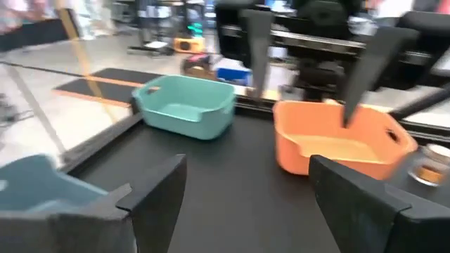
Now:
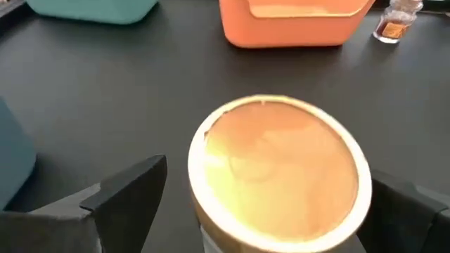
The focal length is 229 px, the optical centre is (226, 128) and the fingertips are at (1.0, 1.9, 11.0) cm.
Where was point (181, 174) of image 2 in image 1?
out of view
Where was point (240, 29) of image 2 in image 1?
[291, 161]
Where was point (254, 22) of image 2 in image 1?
[302, 158]
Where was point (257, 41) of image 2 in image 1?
[304, 171]
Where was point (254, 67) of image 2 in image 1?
[299, 192]
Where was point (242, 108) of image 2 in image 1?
out of view
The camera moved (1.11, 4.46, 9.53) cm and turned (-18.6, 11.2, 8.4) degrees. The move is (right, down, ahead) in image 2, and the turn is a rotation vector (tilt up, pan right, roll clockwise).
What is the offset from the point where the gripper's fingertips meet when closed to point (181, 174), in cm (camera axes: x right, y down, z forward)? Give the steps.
Match in image 1: out of view, so can't triangulate
Depth by eye ≈ 19.1 cm
Right of the camera = (x - centre x) · depth / focal length = (181 - 226) · 19.1 / 229 = -3.8 cm
Down from the camera = (y - centre y) · depth / focal length = (174 - 128) · 19.1 / 229 = 3.8 cm
From the fingertips = (right, down, depth) - fingertips = (-3.8, 3.8, 19.1) - (1.0, 1.9, 11.0) = (-4.8, 1.9, 8.1) cm
If I closed now, would that point be between the fingertips? no
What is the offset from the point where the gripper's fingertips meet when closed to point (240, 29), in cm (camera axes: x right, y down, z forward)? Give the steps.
Match in image 1: (291, 161)
Lens distortion: small
With the camera's turn undone = (291, 161) rotated by (18.6, -11.2, -8.4) degrees = (243, 80)
Parallax in y = 80 - 29 = 51 px
Pixels from centre = 80 - 128 = -48 px
Depth = (focal length · move down - pixels from centre · move ahead) / parallax = (229 · 4.46 - (-48) · 9.53) / 51 = (1021.34 - (-457.44)) / 51 = 1478.78 / 51 = 29.0 cm
Right of the camera = (x - centre x) · depth / focal length = (240 - 226) · 29.0 / 229 = 1.8 cm
Down from the camera = (y - centre y) · depth / focal length = (29 - 128) · 29.0 / 229 = -12.5 cm
From the fingertips = (right, down, depth) - fingertips = (1.8, -12.5, 29.0) - (1.0, 1.9, 11.0) = (0.8, -14.4, 18.0) cm
If I closed now, would that point be between the fingertips? no
